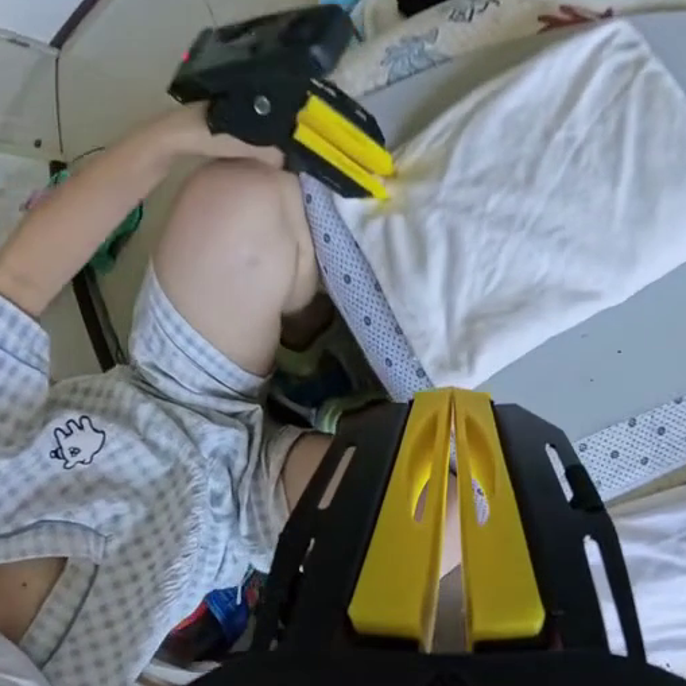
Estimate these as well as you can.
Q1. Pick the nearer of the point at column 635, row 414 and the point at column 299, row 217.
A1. Of the two, the point at column 635, row 414 and the point at column 299, row 217, the one nearest the camera is the point at column 635, row 414.

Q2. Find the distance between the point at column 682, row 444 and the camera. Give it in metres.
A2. The camera is separated from the point at column 682, row 444 by 0.345 m.

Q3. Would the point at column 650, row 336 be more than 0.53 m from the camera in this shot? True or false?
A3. False.

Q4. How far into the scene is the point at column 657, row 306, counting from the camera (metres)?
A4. The point at column 657, row 306 sits 0.347 m from the camera.

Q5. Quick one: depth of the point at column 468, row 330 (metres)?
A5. Judging by eye, the point at column 468, row 330 is 0.441 m from the camera.

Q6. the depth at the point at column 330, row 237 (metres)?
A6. From the viewpoint of this photo, the point at column 330, row 237 is 0.484 m away.

